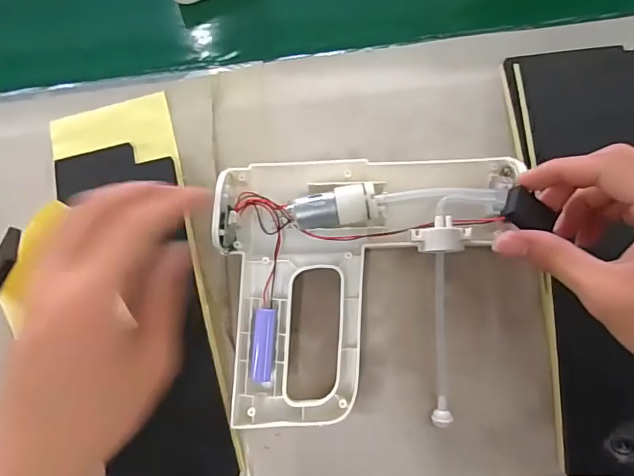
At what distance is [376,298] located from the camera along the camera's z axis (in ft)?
1.173

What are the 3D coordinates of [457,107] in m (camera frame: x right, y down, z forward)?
(0.110, -0.102, 0.373)

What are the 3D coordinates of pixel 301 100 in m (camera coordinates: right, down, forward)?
(-0.012, -0.110, 0.381)

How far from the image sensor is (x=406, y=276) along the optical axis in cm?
35.6

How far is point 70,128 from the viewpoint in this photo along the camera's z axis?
0.383m

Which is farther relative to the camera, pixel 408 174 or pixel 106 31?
pixel 106 31

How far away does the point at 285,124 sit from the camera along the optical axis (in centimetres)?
38.1

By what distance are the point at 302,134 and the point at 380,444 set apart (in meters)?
0.241

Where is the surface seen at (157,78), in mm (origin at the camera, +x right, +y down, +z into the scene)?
(-131, -131, 391)

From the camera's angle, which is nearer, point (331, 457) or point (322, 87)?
point (331, 457)

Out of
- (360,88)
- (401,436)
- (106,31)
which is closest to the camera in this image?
(401,436)

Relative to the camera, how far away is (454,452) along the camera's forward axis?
1.103 ft

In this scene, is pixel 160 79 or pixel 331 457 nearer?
pixel 331 457

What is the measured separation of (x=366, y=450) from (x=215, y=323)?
143 mm

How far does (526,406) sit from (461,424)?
0.046 metres

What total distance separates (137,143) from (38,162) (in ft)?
0.259

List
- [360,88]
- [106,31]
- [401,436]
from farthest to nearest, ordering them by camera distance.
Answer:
[106,31] → [360,88] → [401,436]

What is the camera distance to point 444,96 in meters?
0.370

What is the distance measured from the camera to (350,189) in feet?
1.076

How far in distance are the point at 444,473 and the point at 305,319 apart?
0.145m

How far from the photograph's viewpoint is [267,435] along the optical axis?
347 millimetres

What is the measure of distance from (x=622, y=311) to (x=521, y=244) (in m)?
0.058

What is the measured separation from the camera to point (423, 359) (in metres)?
0.348
